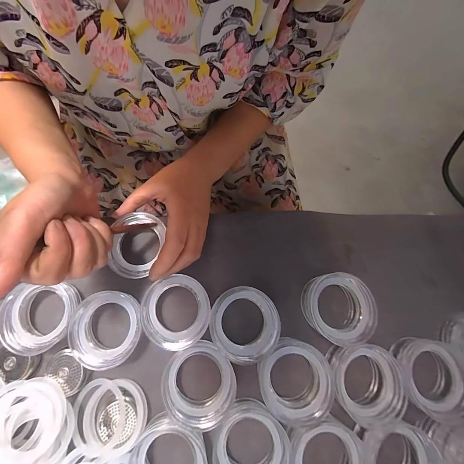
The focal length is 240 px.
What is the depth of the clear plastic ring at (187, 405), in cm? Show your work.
Opposite edges: (203, 341), (203, 432)
True size ≈ 9.1 cm
Apparent size = 432 - 341 = 91 px
Depth = focal length · true size / apparent size = 240 · 9.1 / 91 = 24.0 cm
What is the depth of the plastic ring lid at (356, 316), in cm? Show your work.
Opposite edges: (301, 309), (377, 309)
True size ≈ 8.2 cm
Apparent size = 377 - 301 = 76 px
Depth = focal length · true size / apparent size = 240 · 8.2 / 76 = 25.9 cm
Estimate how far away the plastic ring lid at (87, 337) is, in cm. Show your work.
Opposite edges: (104, 291), (104, 370)
True size ≈ 8.3 cm
Apparent size = 370 - 291 = 79 px
Depth = focal length · true size / apparent size = 240 · 8.3 / 79 = 25.2 cm
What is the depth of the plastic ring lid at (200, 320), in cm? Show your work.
Opposite edges: (175, 274), (175, 351)
True size ≈ 8.2 cm
Apparent size = 351 - 274 = 77 px
Depth = focal length · true size / apparent size = 240 · 8.2 / 77 = 25.6 cm
